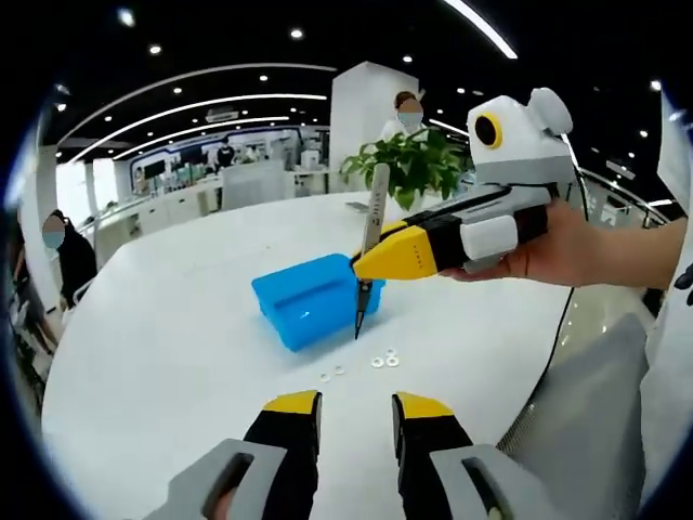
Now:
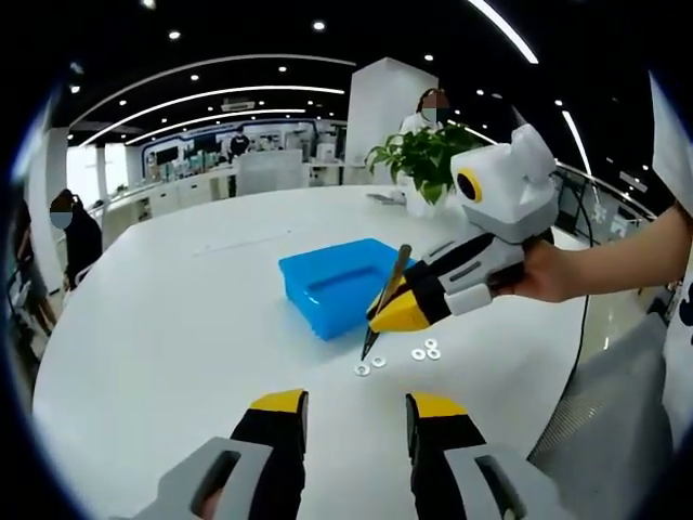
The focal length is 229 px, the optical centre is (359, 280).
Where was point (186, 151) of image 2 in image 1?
[173, 163]
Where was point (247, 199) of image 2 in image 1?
[230, 215]
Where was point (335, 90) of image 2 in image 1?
[317, 96]
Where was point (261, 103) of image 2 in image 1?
[244, 112]
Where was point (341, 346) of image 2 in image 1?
[307, 355]
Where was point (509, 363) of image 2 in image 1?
[471, 367]
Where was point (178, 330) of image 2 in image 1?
[169, 347]
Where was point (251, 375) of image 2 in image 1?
[231, 384]
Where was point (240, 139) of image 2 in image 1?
[226, 150]
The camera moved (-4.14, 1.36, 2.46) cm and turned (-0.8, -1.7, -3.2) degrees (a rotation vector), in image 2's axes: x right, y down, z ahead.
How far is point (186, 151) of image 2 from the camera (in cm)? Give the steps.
Match in image 1: (173, 163)
Lens distortion: too large to triangulate
Estimated depth ≈ 335.2 cm
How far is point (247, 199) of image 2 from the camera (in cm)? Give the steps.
Match in image 1: (230, 215)
Lens distortion: too large to triangulate
Estimated depth ≈ 80.9 cm
